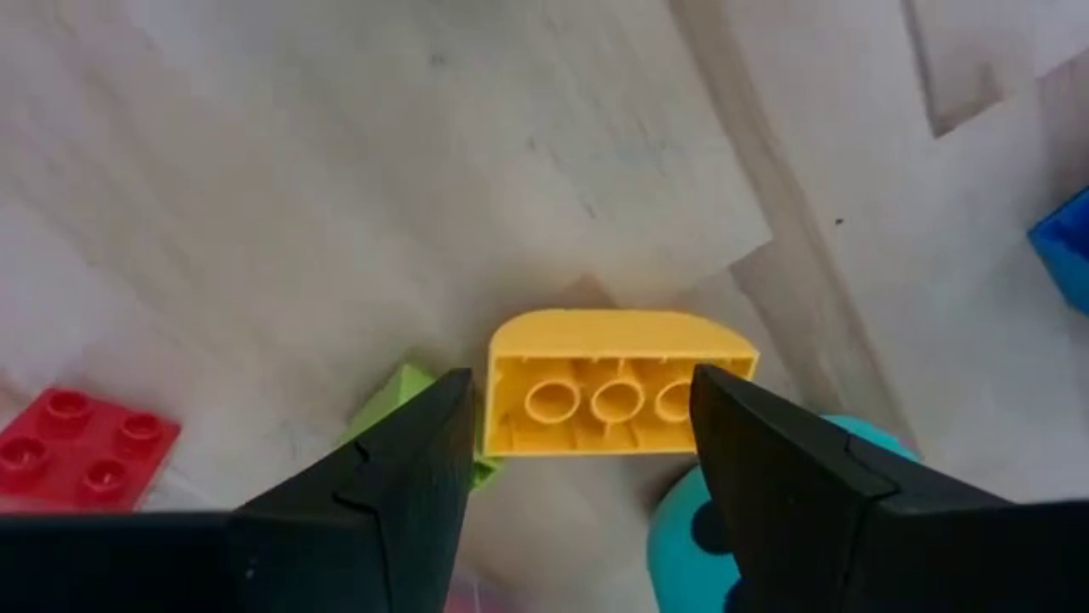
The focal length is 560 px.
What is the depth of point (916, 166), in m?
0.139
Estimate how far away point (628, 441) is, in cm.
13.7
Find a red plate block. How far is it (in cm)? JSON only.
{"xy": [77, 446], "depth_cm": 12.9}
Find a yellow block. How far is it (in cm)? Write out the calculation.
Position in the image: (621, 383)
Endpoints: (616, 310), (620, 453)
Size in the image = √((620 - 616)² + (453 - 310)²) = 143 px
Physical size ≈ 3.6 cm
Depth = focal length × physical size / size in the image = 560 × 3.6 / 143 = 14.1 cm
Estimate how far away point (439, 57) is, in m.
0.114
